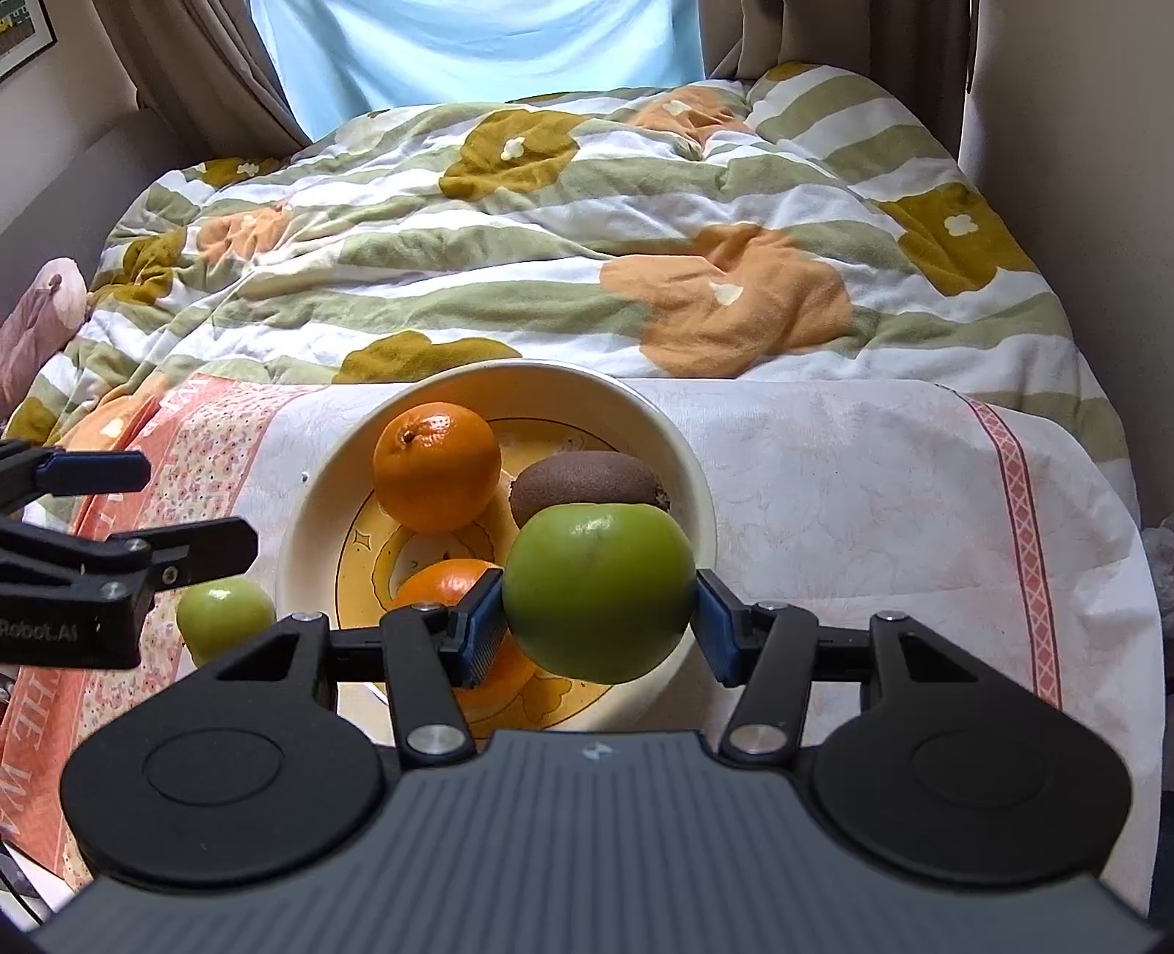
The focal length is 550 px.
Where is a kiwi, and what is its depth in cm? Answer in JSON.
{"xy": [577, 475], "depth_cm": 22.0}
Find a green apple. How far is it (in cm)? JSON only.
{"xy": [601, 581], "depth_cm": 11.4}
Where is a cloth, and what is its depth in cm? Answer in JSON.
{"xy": [858, 498], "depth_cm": 23.9}
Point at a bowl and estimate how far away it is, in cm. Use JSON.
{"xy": [344, 555], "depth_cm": 25.3}
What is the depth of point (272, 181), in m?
1.017
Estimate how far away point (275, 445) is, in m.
0.318
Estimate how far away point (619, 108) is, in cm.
90.0
